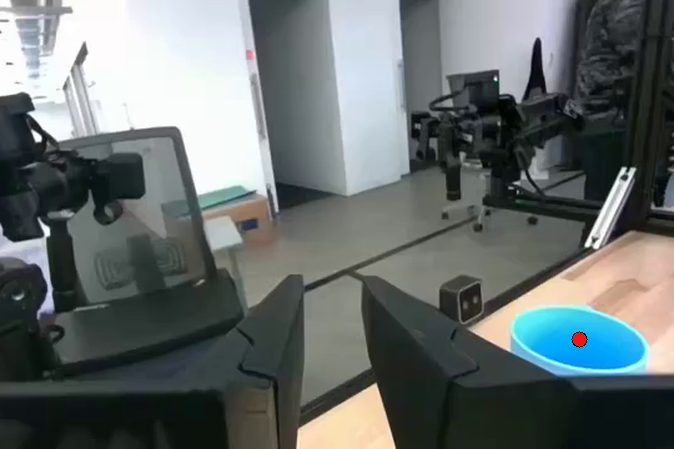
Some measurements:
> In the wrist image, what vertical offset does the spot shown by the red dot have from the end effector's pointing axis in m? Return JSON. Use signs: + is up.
{"up_m": -0.148}
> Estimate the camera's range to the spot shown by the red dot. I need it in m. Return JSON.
{"estimate_m": 0.327}
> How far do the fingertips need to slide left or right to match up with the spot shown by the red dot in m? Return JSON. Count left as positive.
{"left_m": -0.213}
